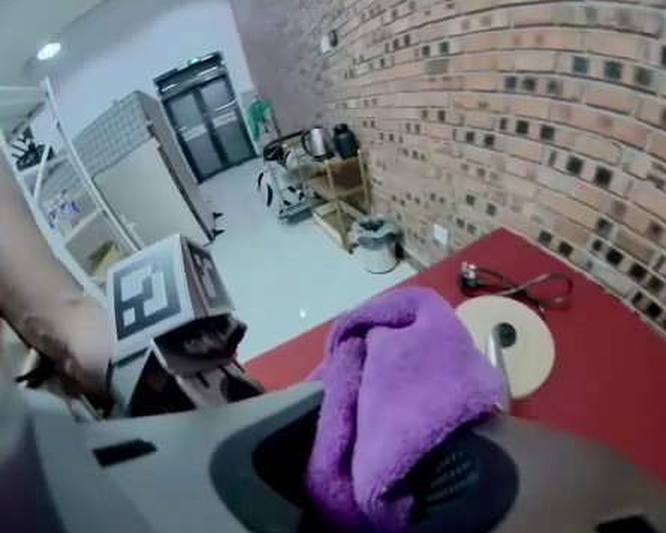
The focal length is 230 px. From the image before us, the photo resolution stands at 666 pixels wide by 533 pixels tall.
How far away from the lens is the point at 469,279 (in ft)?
1.065

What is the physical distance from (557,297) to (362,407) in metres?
0.405

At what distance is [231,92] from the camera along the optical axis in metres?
4.270

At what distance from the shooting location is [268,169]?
6.405 feet

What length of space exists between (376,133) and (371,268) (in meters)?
0.824

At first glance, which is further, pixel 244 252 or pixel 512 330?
pixel 244 252

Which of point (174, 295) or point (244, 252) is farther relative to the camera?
point (244, 252)

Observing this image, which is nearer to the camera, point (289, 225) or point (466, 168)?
point (466, 168)

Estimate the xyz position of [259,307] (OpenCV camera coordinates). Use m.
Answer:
(-0.505, 0.279, 1.528)

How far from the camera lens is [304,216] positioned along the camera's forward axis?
2.280 meters

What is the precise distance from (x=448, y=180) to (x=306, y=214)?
1.641 m

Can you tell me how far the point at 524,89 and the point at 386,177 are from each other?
2.971 ft

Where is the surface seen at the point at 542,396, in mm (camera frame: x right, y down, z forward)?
(252, 163, 182)

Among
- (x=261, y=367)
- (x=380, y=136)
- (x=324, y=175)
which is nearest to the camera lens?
(x=261, y=367)

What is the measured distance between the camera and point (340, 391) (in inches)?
3.01

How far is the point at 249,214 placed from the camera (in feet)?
9.108

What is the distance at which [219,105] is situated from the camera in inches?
171.11

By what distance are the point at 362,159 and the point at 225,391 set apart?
1509mm

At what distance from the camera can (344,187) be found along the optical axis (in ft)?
5.014

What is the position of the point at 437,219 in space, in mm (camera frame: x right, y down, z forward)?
(495, -230, 988)

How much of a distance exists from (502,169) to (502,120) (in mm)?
154

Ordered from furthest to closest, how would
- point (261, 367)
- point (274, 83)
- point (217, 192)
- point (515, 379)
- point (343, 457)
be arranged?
point (217, 192), point (274, 83), point (261, 367), point (515, 379), point (343, 457)

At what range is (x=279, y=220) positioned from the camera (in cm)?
243.6
